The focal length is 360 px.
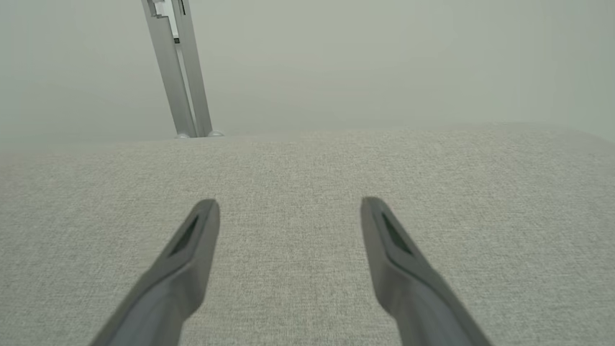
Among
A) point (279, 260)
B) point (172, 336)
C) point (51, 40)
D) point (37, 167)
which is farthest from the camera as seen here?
point (51, 40)

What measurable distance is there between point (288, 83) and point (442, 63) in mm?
288

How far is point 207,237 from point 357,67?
2.084 ft

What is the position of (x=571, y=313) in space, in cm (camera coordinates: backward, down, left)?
(-20.3, 7.8, -14.6)

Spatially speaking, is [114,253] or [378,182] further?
[378,182]

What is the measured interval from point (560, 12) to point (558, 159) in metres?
0.447

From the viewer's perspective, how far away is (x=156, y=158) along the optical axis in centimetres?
36.8

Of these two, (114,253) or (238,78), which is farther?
(238,78)

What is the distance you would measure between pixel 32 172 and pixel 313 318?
0.340 metres

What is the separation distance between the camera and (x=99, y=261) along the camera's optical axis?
0.756 feet

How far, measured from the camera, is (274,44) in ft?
2.124

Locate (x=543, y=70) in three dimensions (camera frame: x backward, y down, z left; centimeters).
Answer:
(-70.0, -19.3, -44.2)

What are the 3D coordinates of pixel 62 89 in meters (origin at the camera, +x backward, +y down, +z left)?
(-0.664, -0.168, 0.490)

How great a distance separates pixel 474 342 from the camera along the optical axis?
65 mm

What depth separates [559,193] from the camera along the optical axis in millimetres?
301

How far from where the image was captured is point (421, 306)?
0.240ft

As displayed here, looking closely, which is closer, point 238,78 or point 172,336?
point 172,336

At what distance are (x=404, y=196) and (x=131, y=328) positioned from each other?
0.257 meters

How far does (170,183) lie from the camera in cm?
31.4

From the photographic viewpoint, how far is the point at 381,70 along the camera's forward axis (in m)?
0.684

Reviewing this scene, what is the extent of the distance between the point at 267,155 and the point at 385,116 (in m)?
0.428

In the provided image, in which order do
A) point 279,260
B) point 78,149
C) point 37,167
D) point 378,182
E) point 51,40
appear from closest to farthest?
point 279,260, point 378,182, point 37,167, point 78,149, point 51,40

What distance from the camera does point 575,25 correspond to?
0.660 m
